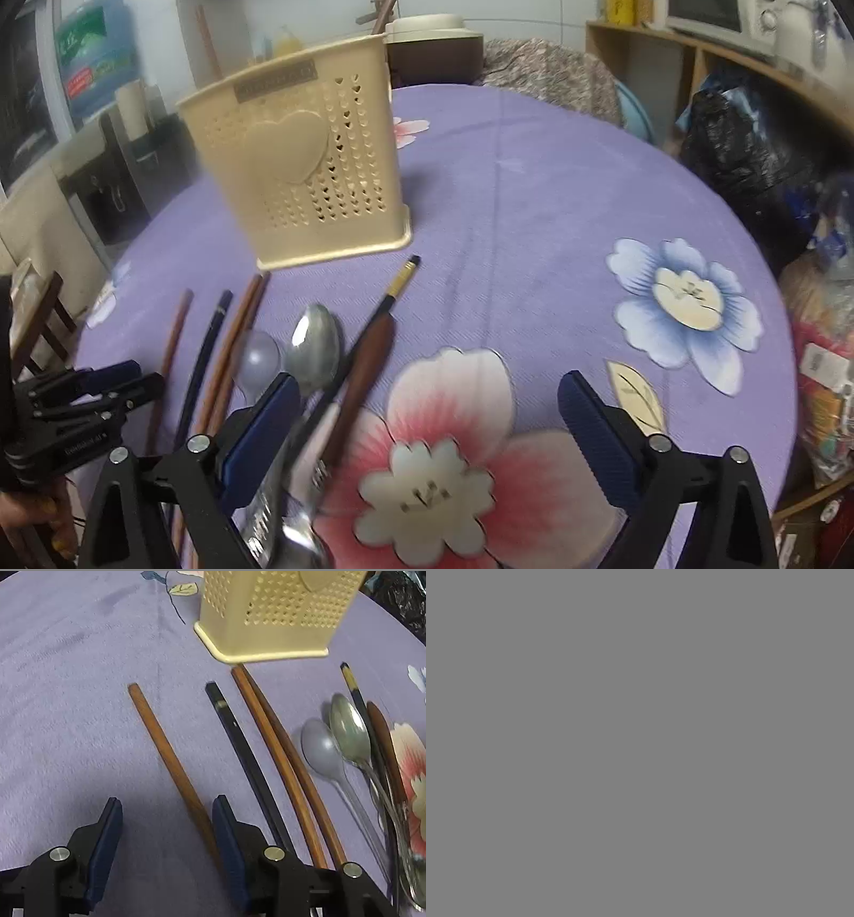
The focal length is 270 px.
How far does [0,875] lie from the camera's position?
2.22 inches

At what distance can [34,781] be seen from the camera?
0.12m

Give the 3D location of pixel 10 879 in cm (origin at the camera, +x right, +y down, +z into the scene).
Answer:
(-5.9, 4.3, 5.8)

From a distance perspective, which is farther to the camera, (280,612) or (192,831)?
(280,612)

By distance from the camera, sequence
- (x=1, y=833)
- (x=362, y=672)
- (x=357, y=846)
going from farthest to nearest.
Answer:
(x=362, y=672) > (x=357, y=846) > (x=1, y=833)

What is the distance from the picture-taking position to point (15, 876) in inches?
2.32

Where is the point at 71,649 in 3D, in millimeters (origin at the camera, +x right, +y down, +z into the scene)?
(-110, -76, 184)

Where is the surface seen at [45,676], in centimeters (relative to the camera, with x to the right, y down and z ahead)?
(-11.9, -4.9, 16.3)

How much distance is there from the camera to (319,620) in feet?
0.68

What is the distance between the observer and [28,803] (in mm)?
113

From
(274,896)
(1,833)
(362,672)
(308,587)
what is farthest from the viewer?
(362,672)

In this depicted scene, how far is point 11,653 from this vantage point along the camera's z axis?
0.557ft

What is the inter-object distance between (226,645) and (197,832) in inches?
5.53

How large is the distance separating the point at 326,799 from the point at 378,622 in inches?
15.92

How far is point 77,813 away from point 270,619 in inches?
7.29

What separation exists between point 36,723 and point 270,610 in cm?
18.1

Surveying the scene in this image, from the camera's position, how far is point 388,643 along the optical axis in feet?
1.10

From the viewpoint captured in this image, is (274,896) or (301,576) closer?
(274,896)

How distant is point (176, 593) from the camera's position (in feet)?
0.88

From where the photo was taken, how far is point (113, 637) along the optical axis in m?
0.20

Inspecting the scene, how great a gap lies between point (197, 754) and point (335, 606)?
179mm

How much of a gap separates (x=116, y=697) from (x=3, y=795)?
9.4 centimetres
